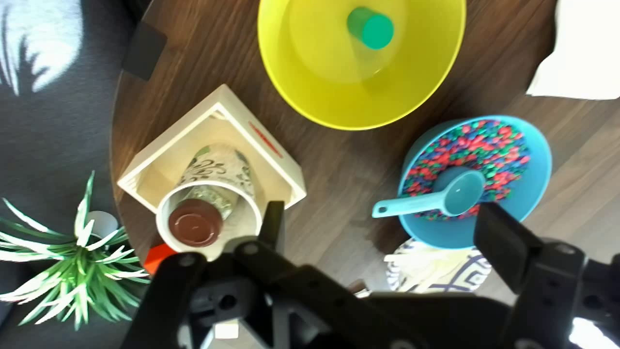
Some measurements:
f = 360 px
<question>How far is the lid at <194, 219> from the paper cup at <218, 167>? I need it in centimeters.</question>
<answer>Approximately 5 centimeters.</answer>
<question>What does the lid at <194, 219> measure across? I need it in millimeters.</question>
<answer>The lid at <194, 219>: about 42 millimeters.</answer>
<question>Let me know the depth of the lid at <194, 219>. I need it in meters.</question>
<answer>Depth: 0.30 meters.</answer>
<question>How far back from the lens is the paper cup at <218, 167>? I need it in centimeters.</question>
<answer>33 centimeters from the camera.</answer>
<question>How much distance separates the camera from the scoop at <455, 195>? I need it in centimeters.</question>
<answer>41 centimeters.</answer>
